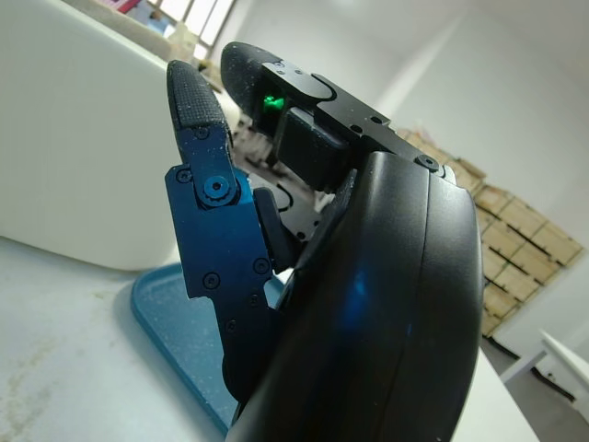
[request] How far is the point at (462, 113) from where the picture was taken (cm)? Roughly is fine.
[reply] The point at (462, 113) appears at a camera distance of 288 cm.
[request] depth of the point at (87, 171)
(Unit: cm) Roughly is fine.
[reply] The depth of the point at (87, 171) is 21 cm.
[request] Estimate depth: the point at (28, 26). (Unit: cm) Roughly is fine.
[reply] Measured from the camera, the point at (28, 26) is 15 cm away.
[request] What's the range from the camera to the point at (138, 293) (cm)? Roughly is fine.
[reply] The point at (138, 293) appears at a camera distance of 24 cm.
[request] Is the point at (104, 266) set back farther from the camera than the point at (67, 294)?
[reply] Yes
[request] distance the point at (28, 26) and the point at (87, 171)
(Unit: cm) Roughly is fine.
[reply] From the point at (28, 26) to the point at (87, 171) it is 9 cm.
